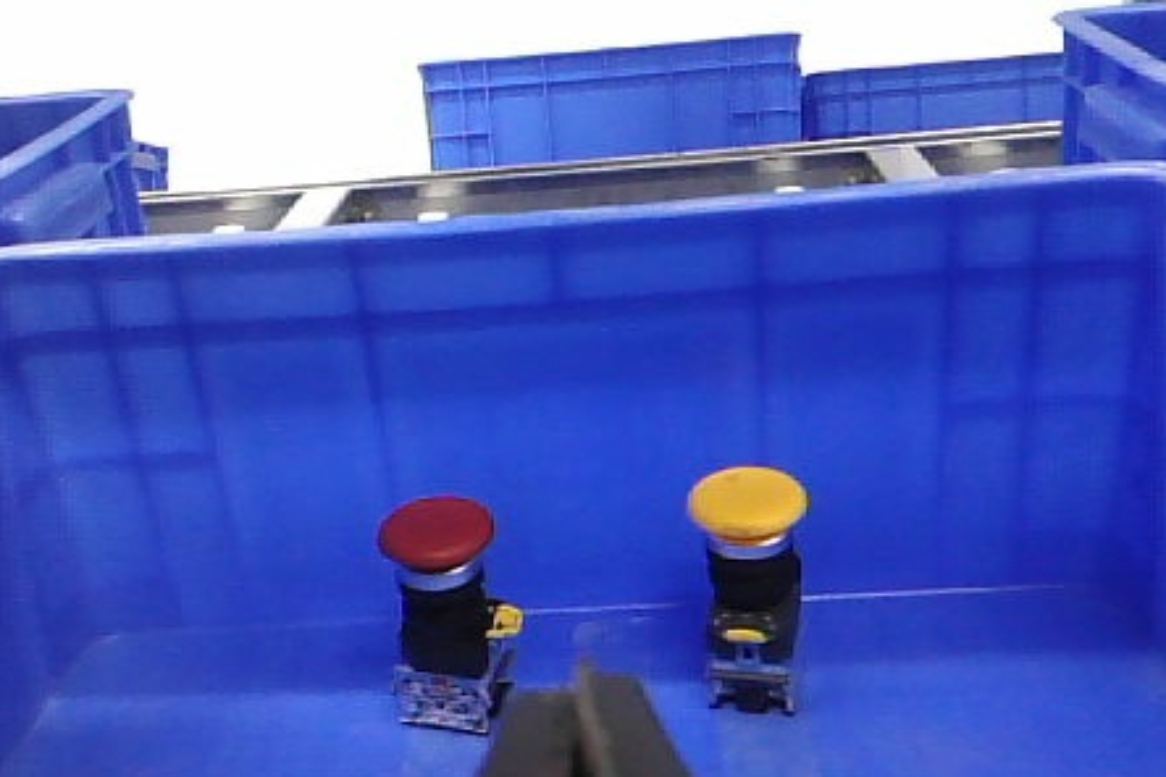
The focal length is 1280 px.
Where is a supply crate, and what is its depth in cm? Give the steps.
Position in the image: (697, 95)
Edges: (428, 118), (799, 87)
Size in pixels = √((799 − 428)² + (118 − 87)²) = 372 px
Real size ≈ 39.5 cm
Distance from the camera = focal length × real size ÷ size in pixels = 1280 × 39.5 ÷ 372 = 135.9 cm
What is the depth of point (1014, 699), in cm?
42.5
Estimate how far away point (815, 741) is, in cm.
41.7
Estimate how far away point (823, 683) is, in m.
0.444
